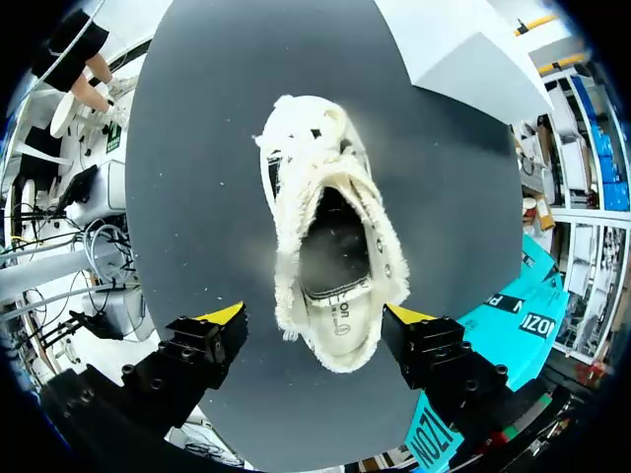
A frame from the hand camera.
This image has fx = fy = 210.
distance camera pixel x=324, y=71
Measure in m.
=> That's 0.191 meters.
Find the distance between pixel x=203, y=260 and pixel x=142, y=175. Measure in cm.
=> About 12.6 centimeters.
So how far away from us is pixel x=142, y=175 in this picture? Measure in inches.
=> Somewhere near 6.6 inches.
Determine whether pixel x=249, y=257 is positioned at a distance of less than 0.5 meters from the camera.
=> Yes.
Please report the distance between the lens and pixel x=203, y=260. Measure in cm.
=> 19.1 centimeters or so.
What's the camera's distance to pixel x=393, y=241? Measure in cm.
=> It's about 11.8 centimeters away.
